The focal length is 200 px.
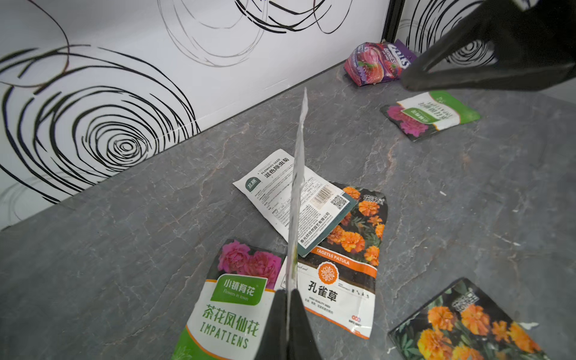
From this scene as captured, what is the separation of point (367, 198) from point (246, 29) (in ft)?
1.294

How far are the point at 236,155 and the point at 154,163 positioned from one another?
0.167m

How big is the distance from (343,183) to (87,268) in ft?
1.293

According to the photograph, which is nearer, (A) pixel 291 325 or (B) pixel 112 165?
(A) pixel 291 325

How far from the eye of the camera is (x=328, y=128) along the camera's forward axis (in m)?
0.402

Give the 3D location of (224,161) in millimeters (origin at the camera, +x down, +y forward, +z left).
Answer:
(-37, 381, 116)

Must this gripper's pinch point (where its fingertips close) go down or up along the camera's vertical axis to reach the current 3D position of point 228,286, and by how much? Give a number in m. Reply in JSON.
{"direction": "down", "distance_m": 0.070}

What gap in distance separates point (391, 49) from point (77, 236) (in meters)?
0.728

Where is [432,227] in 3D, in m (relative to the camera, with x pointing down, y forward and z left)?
(0.056, 0.265, -0.194)

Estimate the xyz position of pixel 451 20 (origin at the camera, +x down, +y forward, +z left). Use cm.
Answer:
(-37.4, 49.7, -41.1)

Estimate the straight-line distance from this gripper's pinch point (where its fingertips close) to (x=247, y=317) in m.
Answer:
0.169

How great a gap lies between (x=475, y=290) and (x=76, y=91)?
2.028ft

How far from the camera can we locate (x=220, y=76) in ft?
1.440

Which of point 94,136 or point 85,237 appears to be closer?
point 85,237

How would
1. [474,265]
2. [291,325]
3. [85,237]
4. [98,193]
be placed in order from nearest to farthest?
[291,325]
[474,265]
[85,237]
[98,193]

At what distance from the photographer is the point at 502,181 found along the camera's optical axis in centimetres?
29.1

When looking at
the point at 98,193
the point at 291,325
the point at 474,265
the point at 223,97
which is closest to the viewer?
the point at 291,325

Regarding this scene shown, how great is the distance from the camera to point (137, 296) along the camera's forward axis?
25.7cm

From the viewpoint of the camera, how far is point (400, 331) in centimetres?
20.7

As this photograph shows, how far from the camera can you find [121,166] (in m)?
0.425

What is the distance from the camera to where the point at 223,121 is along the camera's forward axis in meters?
0.495

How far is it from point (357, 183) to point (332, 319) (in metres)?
0.182

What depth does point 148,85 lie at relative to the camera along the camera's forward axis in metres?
0.381

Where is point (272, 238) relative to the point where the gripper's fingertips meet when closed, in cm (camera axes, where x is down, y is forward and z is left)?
(2.4, 18.7, 1.9)

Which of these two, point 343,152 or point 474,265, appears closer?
point 474,265

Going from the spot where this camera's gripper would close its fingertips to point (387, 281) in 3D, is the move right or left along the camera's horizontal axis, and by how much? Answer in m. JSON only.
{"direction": "right", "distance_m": 0.119}

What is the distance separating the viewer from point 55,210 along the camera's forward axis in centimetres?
35.8
